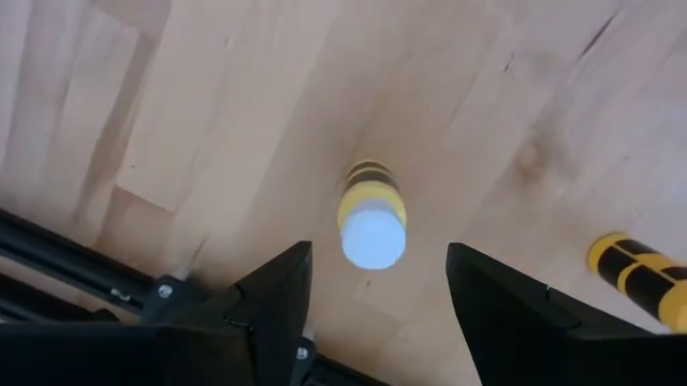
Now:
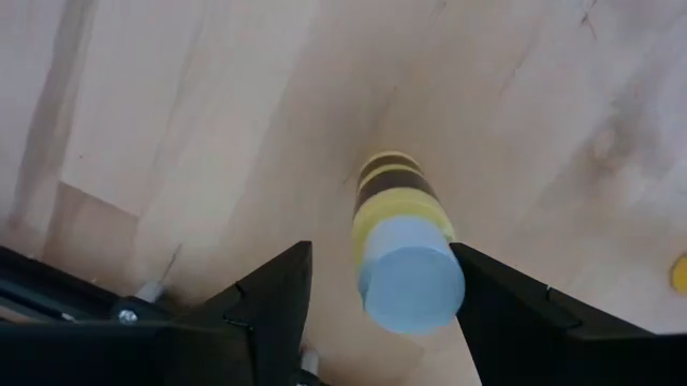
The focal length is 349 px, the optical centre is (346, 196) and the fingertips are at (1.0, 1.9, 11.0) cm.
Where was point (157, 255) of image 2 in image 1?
[187, 242]
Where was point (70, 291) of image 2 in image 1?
[117, 272]
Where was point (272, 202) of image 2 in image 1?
[279, 199]
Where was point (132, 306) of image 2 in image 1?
[169, 282]
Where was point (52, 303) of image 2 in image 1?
[103, 281]
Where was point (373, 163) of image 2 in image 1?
[356, 167]
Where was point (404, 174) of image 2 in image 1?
[378, 174]
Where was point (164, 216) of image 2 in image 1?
[194, 211]
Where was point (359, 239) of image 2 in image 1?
[340, 226]
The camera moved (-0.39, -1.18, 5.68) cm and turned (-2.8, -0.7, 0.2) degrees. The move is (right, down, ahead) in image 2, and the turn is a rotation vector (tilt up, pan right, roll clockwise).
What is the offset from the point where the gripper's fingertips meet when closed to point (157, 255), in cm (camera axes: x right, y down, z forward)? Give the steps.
Same point in image 1: (187, 242)
Lens distortion: small
Corrected for the turn = (187, 242) rotated by (2.8, 0.7, -0.2) degrees = (193, 225)
Disparity in x = 193 - 157 = 36 px
Pixels from centre = 193 - 346 = -153 px
Depth = (focal length × move right - pixels from centre × move ahead) / disparity = (349 × (-0.39) - (-153) × 5.68) / 36 = (-136.11 - (-869.04)) / 36 = 732.93 / 36 = 20.4 cm
Right of the camera ≈ -11.2 cm
Down from the camera ≈ 3.5 cm
Offset = (right, down, depth) - fingertips = (-11.2, 3.5, 20.4) - (1.0, 1.9, 11.0) = (-12.2, 1.6, 9.4) cm
Between the fingers? no
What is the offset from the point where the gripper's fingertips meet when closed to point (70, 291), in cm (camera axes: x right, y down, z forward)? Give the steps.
Same point in image 1: (117, 272)
Lens distortion: small
Corrected for the turn = (117, 272) rotated by (2.8, 0.7, -0.2) degrees = (125, 255)
Disparity in x = 125 - 70 = 55 px
Pixels from centre = 125 - 346 = -221 px
Depth = (focal length × move right - pixels from centre × move ahead) / disparity = (349 × (-0.39) - (-221) × 5.68) / 55 = (-136.11 - (-1255.28)) / 55 = 1119.17 / 55 = 20.3 cm
Right of the camera ≈ -16.3 cm
Down from the camera ≈ 5.6 cm
Offset = (right, down, depth) - fingertips = (-16.3, 5.6, 20.3) - (1.0, 1.9, 11.0) = (-17.3, 3.7, 9.3) cm
Between the fingers? no
